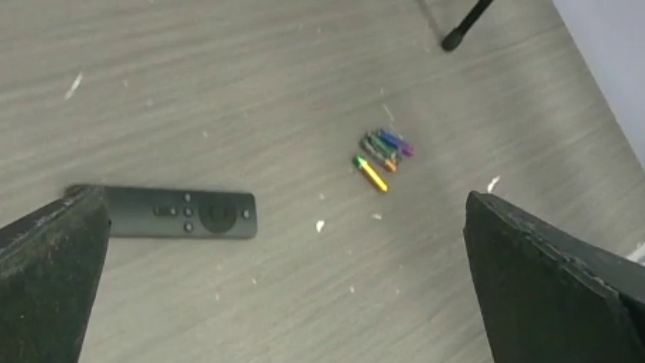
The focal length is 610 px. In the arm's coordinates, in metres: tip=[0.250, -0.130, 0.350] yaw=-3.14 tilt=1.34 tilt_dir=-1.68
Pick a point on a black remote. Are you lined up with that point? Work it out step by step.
Black remote: at (151, 212)
Going straight down, the gripper lands at: (65, 334)
Error right in the picture: about 0.049 m
Error up in the picture: about 0.092 m
Picture right, in the arm's axes = (cos(yaw), sin(yaw)) = (cos(-3.14), sin(-3.14)) = (-1.000, -0.002)
Picture up, in the arm's axes = (-sin(yaw), cos(yaw)) = (0.002, -1.000)
Move = error right * picture right + error up * picture up = 0.049 * (-1.000, -0.002) + 0.092 * (0.002, -1.000) = (-0.049, -0.092) m
Target = tip + move = (0.250, -0.130) + (-0.049, -0.092) = (0.201, -0.222) m
Distance to move = sqrt((-0.049)^2 + (-0.092)^2) = 0.104 m
Lined up (within 0.02 m)? 0.104 >= 0.02, so no
